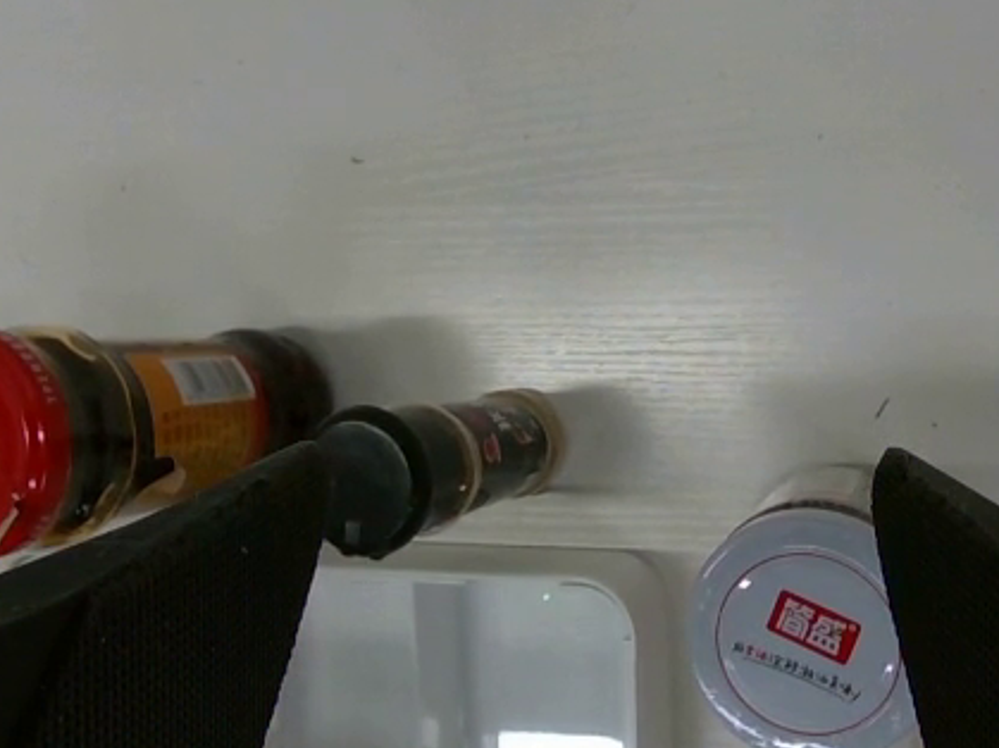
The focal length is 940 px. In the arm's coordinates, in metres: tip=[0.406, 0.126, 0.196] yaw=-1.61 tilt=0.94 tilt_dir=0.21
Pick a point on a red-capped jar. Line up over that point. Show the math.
Red-capped jar: at (17, 437)
Where the gripper would land: (788, 417)
Error right in the image ≈ -0.181 m
Error up in the image ≈ -0.002 m
Image right, in the arm's axes = (cos(yaw), sin(yaw)) = (cos(-1.61), sin(-1.61)) = (-0.039, -0.999)
Image up, in the arm's axes = (-sin(yaw), cos(yaw)) = (0.999, -0.039)
Move = error right · image right + error up · image up = -0.181 · (-0.039, -0.999) + (-0.002) · (0.999, -0.039) = (0.005, 0.181) m
Target = tip + move = (0.406, 0.126) + (0.005, 0.181) = (0.411, 0.307) m
Distance to move = √(0.005² + 0.181²) = 0.181 m
Lined up before moving (within 0.02 m)? 0.181 ≥ 0.02, so no
